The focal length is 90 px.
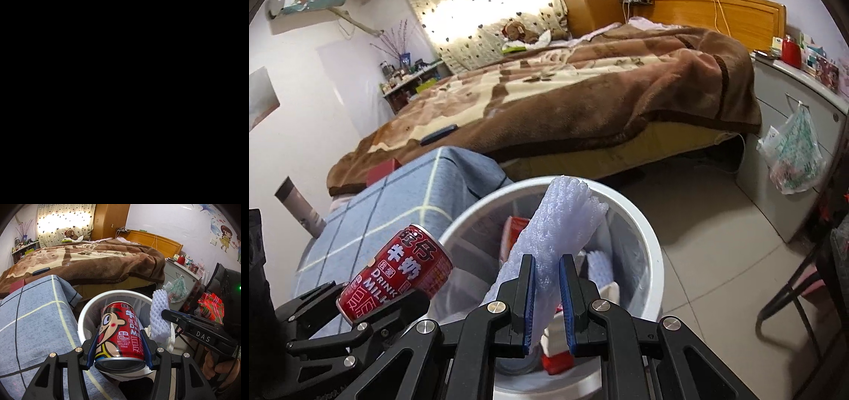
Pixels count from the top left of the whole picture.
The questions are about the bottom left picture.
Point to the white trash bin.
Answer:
[84, 312]

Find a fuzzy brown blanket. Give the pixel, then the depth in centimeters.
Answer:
(93, 262), 53.5 centimeters

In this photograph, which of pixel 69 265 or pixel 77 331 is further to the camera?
pixel 69 265

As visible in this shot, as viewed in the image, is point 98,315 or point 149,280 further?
point 149,280

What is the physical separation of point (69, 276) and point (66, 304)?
11.40 inches

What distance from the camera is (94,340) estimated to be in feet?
0.288

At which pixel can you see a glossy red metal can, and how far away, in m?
(120, 333), 0.083 m

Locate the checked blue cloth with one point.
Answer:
(34, 317)

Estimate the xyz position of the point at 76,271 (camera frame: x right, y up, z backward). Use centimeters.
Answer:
(-24.7, 21.5, -47.2)

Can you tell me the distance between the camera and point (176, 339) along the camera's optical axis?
2.454 ft

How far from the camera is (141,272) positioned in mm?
744

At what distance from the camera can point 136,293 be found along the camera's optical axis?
29.0 cm

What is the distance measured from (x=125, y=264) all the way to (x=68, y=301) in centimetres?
48.3

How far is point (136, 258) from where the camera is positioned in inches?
28.41

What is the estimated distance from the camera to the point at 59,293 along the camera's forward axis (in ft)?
0.812

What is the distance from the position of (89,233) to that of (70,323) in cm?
260.9

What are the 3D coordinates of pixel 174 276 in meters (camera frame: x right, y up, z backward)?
(0.545, 0.315, -0.768)

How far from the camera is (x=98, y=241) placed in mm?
1431

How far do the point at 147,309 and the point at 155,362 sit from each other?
243 mm

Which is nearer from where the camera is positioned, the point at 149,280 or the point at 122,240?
the point at 149,280

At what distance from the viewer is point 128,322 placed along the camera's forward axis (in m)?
0.096
